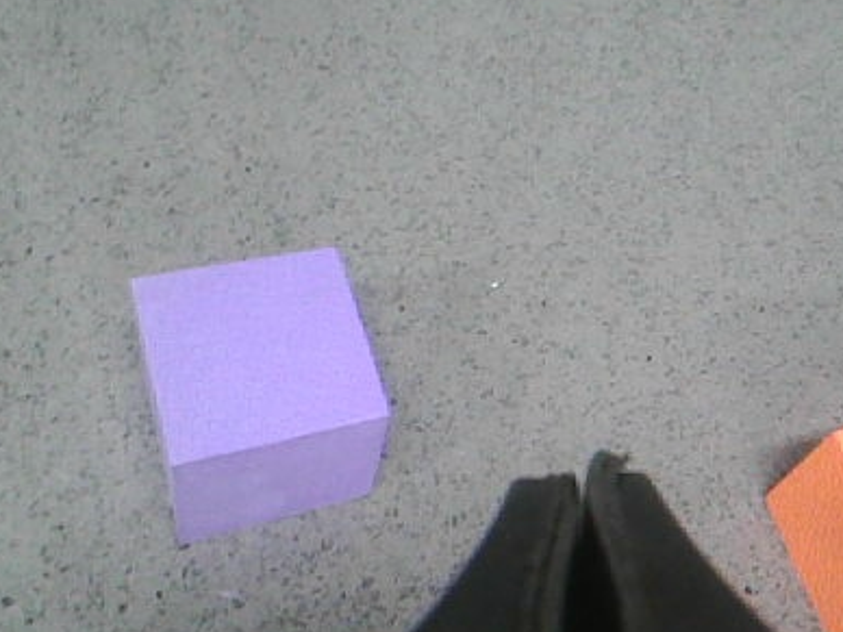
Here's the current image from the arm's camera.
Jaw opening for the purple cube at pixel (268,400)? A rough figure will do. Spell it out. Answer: sixty millimetres
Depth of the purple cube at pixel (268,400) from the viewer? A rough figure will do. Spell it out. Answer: three hundred millimetres
